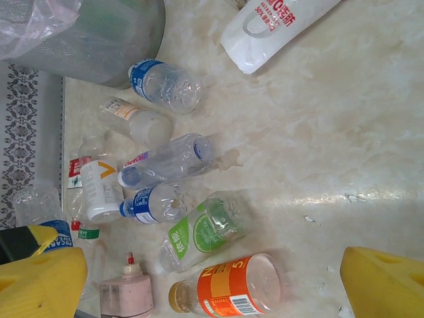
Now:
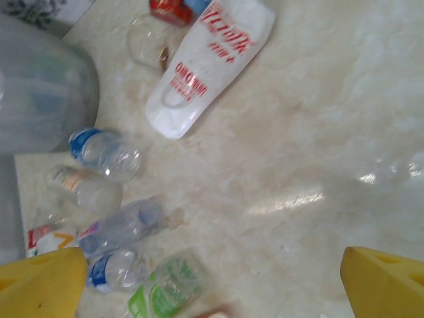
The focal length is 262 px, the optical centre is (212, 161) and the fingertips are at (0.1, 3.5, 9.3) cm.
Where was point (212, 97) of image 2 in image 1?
[297, 31]
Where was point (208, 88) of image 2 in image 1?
[296, 18]
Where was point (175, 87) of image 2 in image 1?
[261, 13]
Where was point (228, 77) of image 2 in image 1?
[321, 8]
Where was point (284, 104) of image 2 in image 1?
[380, 43]
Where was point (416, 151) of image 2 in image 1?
out of view
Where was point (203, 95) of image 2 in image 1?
[290, 25]
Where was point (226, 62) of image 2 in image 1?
out of view
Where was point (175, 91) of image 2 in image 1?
[260, 18]
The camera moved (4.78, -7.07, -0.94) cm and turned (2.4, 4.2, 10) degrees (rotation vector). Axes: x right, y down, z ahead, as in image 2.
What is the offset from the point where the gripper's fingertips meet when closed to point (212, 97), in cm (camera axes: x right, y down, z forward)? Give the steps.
Match in image 1: (297, 31)
Lens distortion: small
With the camera's turn undone = (297, 31) rotated by (-2.4, -4.2, -10) degrees = (253, 36)
Disparity in y = 36 - 97 = -61 px
Pixels from centre = 36 - 161 = -125 px
Depth = (focal length × move down - pixels from centre × move ahead) / disparity = (262 × (-7.07) - (-125) × (-0.94)) / (-61) = (-1852.34 - 117.5) / (-61) = -1969.84 / (-61) = 32.3 cm
Right of the camera = (x - centre x) × depth / focal length = (212 - 212) × 32.3 / 262 = 0.0 cm
Down from the camera = (y - centre y) × depth / focal length = (97 - 161) × 32.3 / 262 = -7.9 cm
From the fingertips = (right, down, depth) - fingertips = (0.0, -7.9, 32.3) - (0.1, 3.5, 9.3) = (-0.1, -11.4, 23.0) cm
Between the fingers? no
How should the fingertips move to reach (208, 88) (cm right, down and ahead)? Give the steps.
Match in image 1: (296, 18)
Lens distortion: small
With the camera's turn undone = (296, 18) rotated by (-2.4, -4.2, -10) degrees = (250, 24)
Disparity in y = 24 - 88 = -64 px
Pixels from centre = 24 - 161 = -137 px
Depth = (focal length × move down - pixels from centre × move ahead) / disparity = (262 × (-7.07) - (-137) × (-0.94)) / (-64) = (-1852.34 - 128.78) / (-64) = -1981.12 / (-64) = 31.0 cm
Right of the camera = (x - centre x) × depth / focal length = (208 - 212) × 31.0 / 262 = -0.5 cm
Down from the camera = (y - centre y) × depth / focal length = (88 - 161) × 31.0 / 262 = -8.6 cm
From the fingertips = (right, down, depth) - fingertips = (-0.5, -8.6, 31.0) - (0.1, 3.5, 9.3) = (-0.6, -12.1, 21.7) cm
Between the fingers? no
